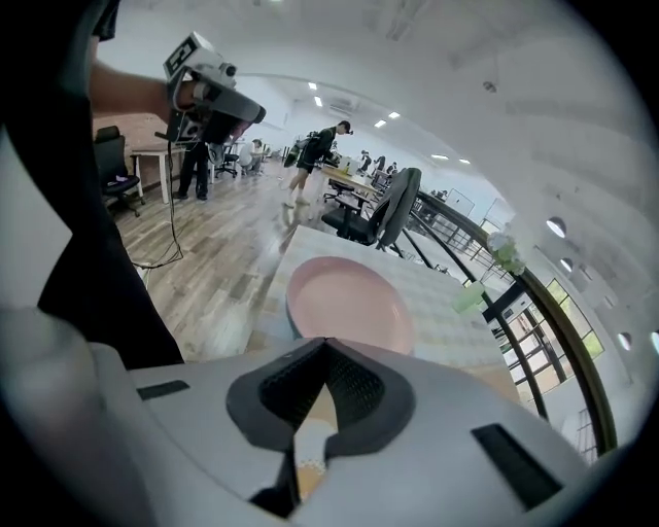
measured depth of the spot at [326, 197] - 3.32 metres
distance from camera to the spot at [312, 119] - 3.81 metres
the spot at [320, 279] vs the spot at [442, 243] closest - The spot at [320, 279]
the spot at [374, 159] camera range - 4.17 metres
